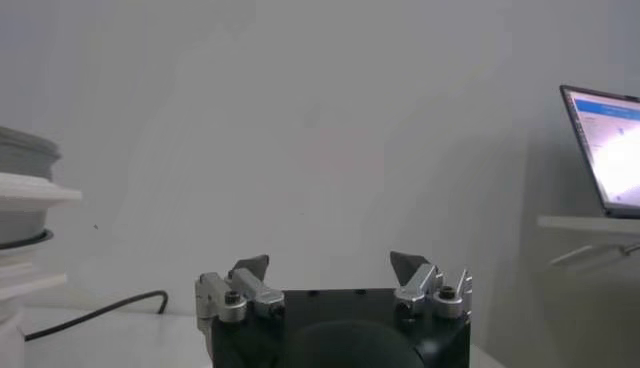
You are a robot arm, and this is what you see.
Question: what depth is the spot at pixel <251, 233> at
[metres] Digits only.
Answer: 0.567

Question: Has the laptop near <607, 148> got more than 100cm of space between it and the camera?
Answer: no

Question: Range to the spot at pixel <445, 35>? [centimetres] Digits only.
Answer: 66.3

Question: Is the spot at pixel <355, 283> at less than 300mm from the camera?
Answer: no

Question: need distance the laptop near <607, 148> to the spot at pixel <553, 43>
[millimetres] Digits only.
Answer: 269

